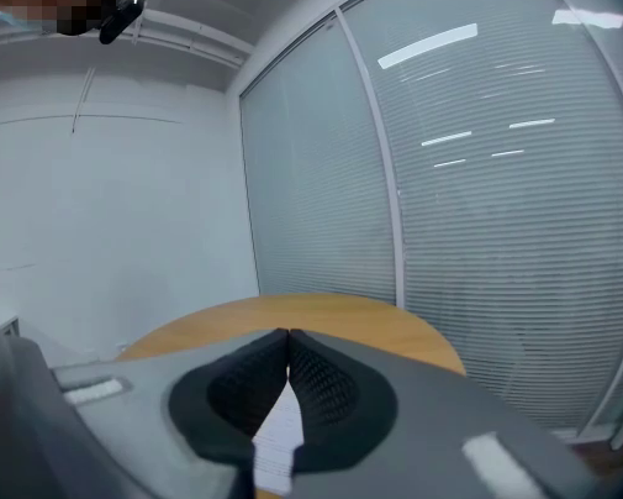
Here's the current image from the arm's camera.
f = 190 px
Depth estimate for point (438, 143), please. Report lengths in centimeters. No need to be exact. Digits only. 60
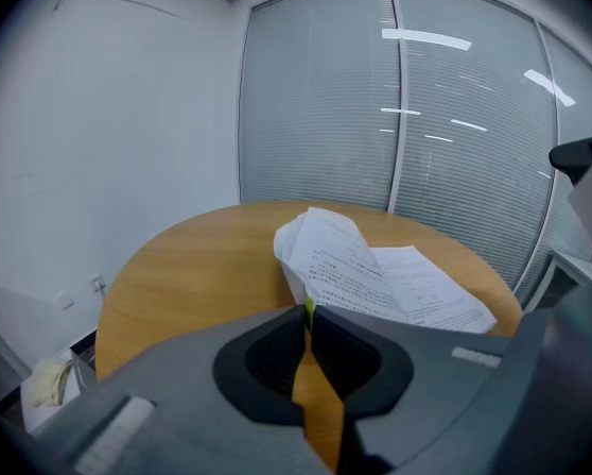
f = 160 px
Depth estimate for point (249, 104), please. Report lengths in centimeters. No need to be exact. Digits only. 94
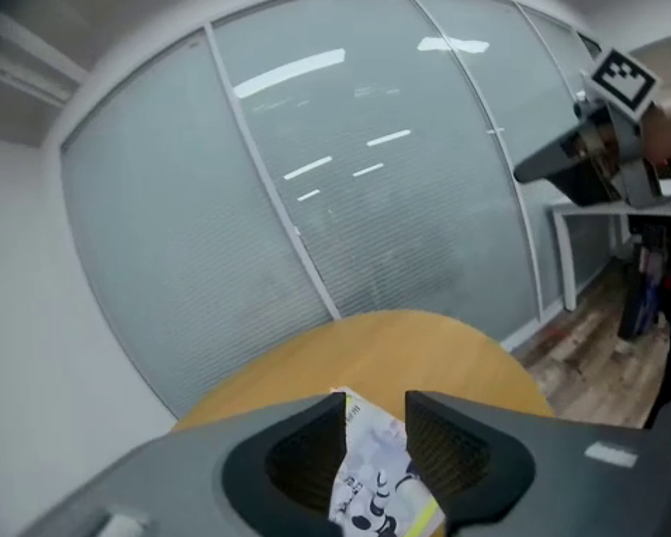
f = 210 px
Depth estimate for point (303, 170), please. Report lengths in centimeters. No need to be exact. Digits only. 84
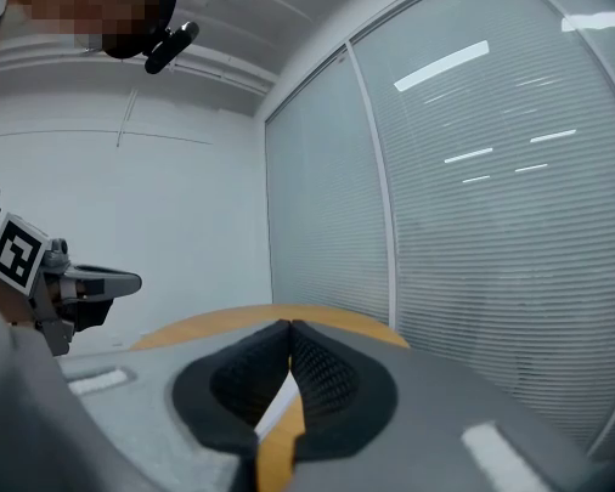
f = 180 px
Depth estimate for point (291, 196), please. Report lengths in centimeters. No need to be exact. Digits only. 139
